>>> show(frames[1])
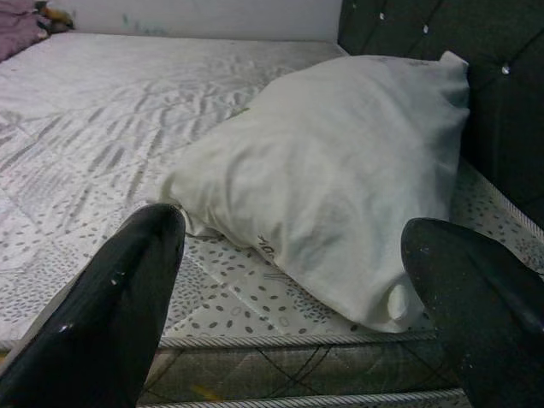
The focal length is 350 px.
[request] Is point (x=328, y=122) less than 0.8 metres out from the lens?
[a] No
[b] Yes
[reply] [b]
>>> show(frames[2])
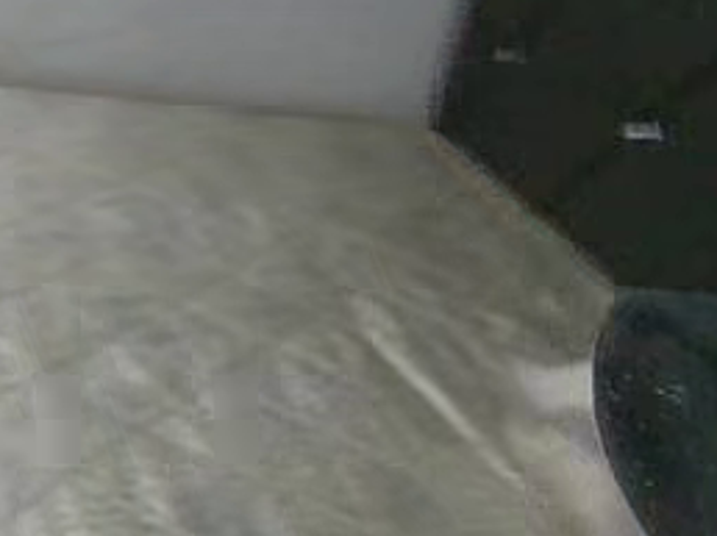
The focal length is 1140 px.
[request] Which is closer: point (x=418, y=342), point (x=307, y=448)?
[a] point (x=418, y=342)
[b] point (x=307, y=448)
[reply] [b]
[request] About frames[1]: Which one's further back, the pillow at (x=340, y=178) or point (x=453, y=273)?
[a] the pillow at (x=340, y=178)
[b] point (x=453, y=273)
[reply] [a]
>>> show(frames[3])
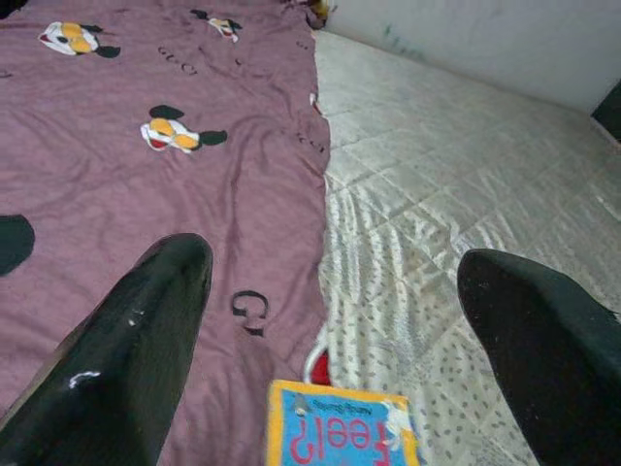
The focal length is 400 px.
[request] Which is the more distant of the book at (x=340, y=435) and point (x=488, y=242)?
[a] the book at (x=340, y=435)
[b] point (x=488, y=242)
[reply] [b]
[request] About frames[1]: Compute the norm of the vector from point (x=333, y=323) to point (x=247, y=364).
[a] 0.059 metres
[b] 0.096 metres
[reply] [b]
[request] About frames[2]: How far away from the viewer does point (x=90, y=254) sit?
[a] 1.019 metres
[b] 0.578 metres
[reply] [a]
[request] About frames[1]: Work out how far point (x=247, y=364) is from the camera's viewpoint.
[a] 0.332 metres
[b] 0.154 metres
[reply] [a]
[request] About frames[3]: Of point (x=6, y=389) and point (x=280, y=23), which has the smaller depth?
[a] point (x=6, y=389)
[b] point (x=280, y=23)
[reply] [a]
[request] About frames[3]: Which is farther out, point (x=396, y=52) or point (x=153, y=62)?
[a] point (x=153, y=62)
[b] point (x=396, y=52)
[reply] [b]
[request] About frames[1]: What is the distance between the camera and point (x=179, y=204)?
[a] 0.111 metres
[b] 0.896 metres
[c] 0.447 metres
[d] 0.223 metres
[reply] [c]
